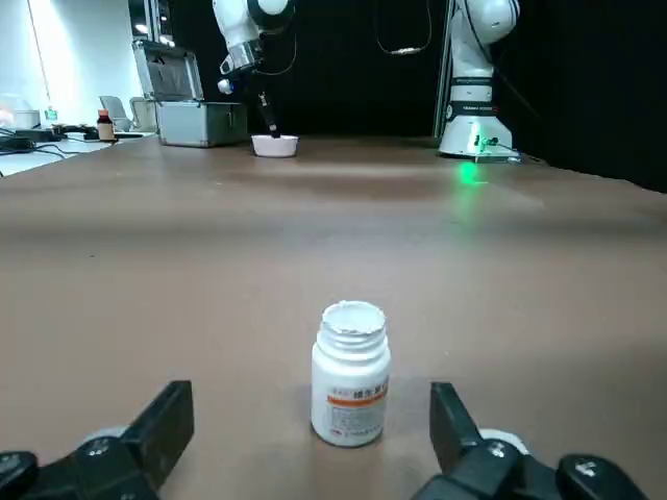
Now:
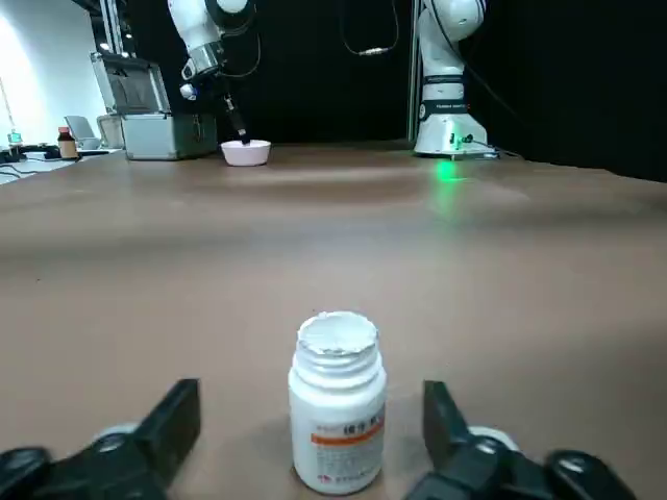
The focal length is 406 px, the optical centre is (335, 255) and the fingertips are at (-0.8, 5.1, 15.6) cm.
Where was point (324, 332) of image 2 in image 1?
[343, 317]
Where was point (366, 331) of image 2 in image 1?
[377, 318]
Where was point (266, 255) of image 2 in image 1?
[290, 246]
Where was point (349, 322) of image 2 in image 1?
[364, 310]
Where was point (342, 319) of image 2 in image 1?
[358, 307]
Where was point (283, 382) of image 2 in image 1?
[304, 358]
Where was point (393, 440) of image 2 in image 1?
[394, 410]
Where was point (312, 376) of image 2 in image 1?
[331, 349]
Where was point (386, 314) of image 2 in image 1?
[397, 307]
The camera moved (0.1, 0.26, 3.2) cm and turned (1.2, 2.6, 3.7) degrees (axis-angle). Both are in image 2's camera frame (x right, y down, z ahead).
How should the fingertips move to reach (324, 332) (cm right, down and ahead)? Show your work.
Same point in image 1: (343, 317)
Lens distortion: small
Without the rotation = (343, 317) rotated by (-1.2, -2.6, -3.7) degrees = (329, 326)
Disparity in y = 326 - 332 = -6 px, too small to triangulate
Depth by eye ≈ 13.6 cm
Right of the camera = (x - centre x) * depth / focal length = (324 - 335) * 13.6 / 406 = -0.4 cm
Down from the camera = (y - centre y) * depth / focal length = (332 - 255) * 13.6 / 406 = 2.6 cm
Offset = (right, down, depth) - fingertips = (-0.4, 2.6, 13.6) - (-0.8, 5.1, 15.6) = (0.4, -2.5, -2.0) cm
Between the fingers? no
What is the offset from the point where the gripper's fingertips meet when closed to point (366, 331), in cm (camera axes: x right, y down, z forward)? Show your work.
Same point in image 1: (377, 318)
Lens distortion: small
Without the rotation = (377, 318) rotated by (-1.2, -2.6, -3.7) degrees = (363, 324)
Disparity in y = 324 - 331 = -7 px, too small to triangulate
Depth by eye ≈ 13.7 cm
Right of the camera = (x - centre x) * depth / focal length = (366 - 335) * 13.7 / 406 = 1.0 cm
Down from the camera = (y - centre y) * depth / focal length = (331 - 255) * 13.7 / 406 = 2.6 cm
Offset = (right, down, depth) - fingertips = (1.0, 2.6, 13.7) - (-0.8, 5.1, 15.6) = (1.8, -2.5, -1.9) cm
Between the fingers? no
